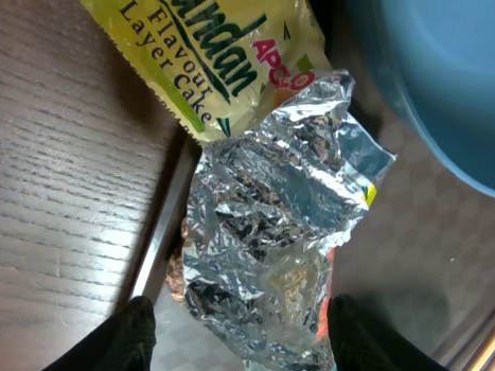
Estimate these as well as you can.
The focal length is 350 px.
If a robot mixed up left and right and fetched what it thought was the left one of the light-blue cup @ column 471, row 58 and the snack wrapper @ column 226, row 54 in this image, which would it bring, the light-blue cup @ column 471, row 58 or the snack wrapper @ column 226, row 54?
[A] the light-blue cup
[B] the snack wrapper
A
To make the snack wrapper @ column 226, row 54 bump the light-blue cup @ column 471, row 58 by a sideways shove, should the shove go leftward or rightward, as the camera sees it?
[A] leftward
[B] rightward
B
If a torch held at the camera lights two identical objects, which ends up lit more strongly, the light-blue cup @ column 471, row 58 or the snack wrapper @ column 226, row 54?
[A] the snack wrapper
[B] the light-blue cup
A
